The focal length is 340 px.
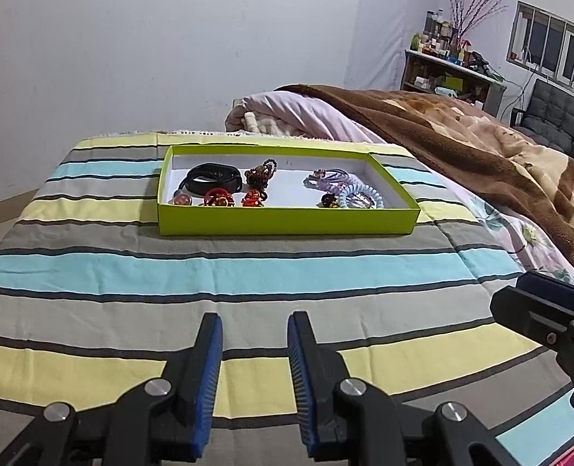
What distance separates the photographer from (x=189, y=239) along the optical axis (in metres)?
0.306

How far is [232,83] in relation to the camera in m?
1.445

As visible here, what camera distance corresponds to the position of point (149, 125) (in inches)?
50.85

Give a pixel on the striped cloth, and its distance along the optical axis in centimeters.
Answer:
[202, 286], 26.2 centimeters

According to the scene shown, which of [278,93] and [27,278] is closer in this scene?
[27,278]

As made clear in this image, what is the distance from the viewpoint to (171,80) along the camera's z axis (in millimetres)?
1246

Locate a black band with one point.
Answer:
(214,177)

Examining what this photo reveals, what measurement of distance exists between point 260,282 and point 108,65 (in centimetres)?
119.8

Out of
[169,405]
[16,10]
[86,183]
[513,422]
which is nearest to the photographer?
[169,405]

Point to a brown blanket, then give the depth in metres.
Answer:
[505,148], 0.993 metres

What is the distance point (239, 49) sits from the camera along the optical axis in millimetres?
1364

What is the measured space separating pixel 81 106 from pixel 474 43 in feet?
8.862

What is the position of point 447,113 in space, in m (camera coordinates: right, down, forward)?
(0.633, -0.459, 1.150)

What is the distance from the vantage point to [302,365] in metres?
0.092

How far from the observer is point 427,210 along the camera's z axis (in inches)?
16.54

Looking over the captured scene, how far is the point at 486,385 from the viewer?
0.216m

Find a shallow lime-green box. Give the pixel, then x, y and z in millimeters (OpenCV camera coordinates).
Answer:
(286,222), at (0, -10, 325)

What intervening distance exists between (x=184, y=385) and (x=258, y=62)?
163.6cm

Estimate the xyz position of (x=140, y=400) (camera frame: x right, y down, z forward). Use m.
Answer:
(-0.034, 0.041, 0.069)

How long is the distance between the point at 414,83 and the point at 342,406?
103.29 inches

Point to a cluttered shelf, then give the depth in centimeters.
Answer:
[450, 66], 205.5 centimeters

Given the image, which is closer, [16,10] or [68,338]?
[68,338]
